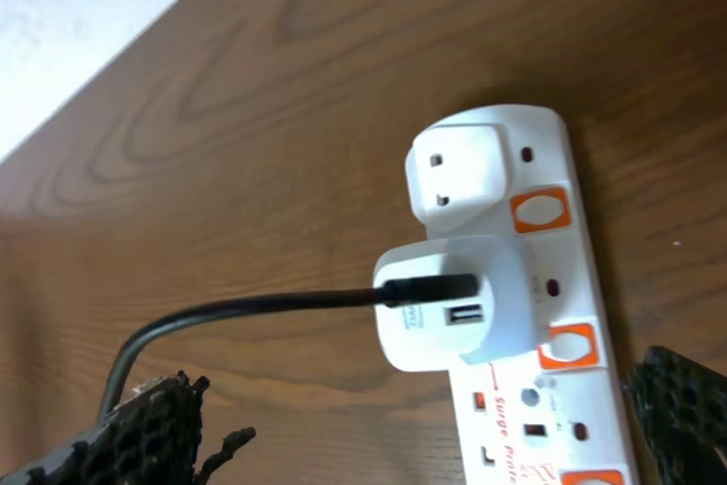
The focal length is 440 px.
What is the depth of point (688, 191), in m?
0.169
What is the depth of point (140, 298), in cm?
41.2
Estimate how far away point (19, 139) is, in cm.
61.3
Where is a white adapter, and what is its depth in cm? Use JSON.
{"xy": [517, 338], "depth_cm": 15.1}
